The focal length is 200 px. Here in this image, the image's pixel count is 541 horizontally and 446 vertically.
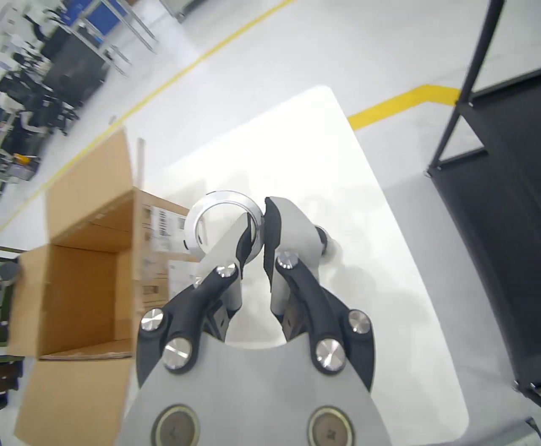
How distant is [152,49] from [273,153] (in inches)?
128.40

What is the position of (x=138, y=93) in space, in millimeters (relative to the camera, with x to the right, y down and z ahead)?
(-1480, -1438, 2297)

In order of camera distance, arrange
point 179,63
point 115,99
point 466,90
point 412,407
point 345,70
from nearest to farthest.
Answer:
point 412,407 → point 466,90 → point 345,70 → point 179,63 → point 115,99

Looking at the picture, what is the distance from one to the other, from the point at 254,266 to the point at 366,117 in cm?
102.2

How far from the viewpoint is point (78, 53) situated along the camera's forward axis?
250.4 centimetres

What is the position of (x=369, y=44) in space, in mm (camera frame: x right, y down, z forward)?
(631, -1012, 1119)

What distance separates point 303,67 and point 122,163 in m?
1.409

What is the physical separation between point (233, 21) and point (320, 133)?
7.694 ft

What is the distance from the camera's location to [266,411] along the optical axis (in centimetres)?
4.6

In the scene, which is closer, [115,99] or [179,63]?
[179,63]

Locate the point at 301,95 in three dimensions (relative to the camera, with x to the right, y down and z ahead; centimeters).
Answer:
(8.2, -26.3, 43.7)

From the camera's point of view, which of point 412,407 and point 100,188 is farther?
point 100,188

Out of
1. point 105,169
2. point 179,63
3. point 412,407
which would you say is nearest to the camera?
point 412,407

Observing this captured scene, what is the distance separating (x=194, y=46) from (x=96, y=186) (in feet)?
8.194

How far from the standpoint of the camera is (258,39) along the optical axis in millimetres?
1612

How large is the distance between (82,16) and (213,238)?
369.6 cm

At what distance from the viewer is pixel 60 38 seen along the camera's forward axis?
2.368 m

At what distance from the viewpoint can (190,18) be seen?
2.349m

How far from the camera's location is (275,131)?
1.445 feet

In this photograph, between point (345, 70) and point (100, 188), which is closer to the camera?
point (100, 188)

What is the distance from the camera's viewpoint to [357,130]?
39.59 inches

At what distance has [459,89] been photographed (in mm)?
834

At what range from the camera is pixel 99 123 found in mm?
2513
